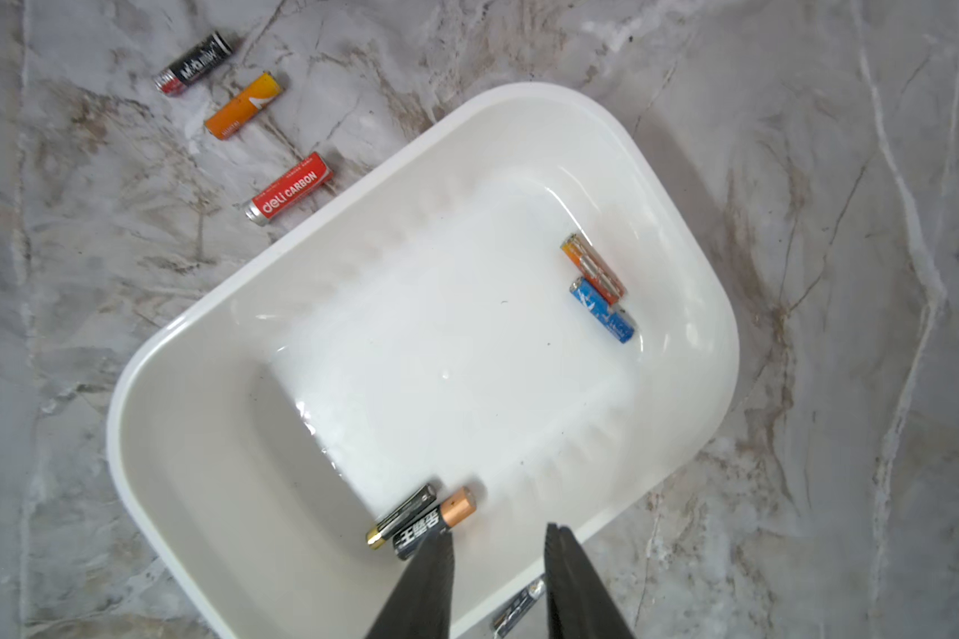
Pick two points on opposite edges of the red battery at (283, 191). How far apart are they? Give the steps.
True size ≈ 4.8 cm
Edge pixels: (248, 217), (325, 163)
Apparent size = sqrt((325 - 248)^2 + (217 - 163)^2) = 94 px
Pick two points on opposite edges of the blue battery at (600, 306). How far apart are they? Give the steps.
True size ≈ 4.3 cm
Edge pixels: (575, 281), (631, 337)
Apparent size = sqrt((631 - 575)^2 + (337 - 281)^2) = 79 px
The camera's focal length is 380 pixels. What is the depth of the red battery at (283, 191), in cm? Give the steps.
Distance = focal length * true size / apparent size = 380 * 4.8 / 94 = 19.4 cm
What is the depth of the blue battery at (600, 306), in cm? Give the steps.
Distance = focal length * true size / apparent size = 380 * 4.3 / 79 = 20.7 cm
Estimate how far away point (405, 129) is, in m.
0.212
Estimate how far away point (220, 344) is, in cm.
17.5
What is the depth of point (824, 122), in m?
0.221
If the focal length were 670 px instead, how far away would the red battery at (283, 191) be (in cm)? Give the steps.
Distance = focal length * true size / apparent size = 670 * 4.8 / 94 = 34.2 cm
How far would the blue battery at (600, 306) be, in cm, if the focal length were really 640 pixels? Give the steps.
Distance = focal length * true size / apparent size = 640 * 4.3 / 79 = 34.8 cm
